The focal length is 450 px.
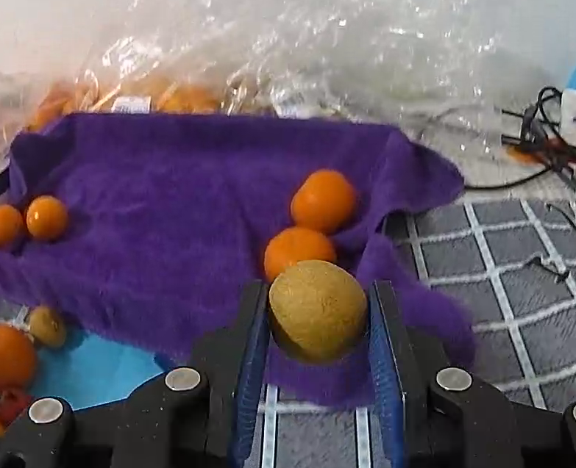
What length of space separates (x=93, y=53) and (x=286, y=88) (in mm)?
236

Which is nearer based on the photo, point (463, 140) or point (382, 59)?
point (463, 140)

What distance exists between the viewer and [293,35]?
0.424 m

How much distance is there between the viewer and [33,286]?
0.250 m

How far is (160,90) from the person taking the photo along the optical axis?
0.442 meters

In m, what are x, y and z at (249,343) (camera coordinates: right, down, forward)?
(-0.008, 0.023, 0.094)

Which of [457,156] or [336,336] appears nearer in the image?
[336,336]

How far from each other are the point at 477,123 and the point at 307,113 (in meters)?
0.158

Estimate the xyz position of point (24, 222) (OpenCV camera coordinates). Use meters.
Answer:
(-0.208, -0.003, 0.316)

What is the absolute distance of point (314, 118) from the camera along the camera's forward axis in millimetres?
361

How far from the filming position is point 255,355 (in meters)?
0.092

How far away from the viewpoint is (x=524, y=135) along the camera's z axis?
38.2cm

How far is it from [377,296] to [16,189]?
0.347 m

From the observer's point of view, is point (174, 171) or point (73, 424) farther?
point (174, 171)

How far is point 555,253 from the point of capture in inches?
9.79

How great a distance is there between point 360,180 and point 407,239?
0.213 feet

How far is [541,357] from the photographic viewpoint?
203mm

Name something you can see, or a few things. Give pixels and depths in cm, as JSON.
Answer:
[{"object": "purple towel", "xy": [191, 208], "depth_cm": 33.3}, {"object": "brown kiwi", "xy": [318, 309], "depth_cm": 10.6}, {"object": "blue sheet", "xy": [104, 369], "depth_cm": 23.1}]
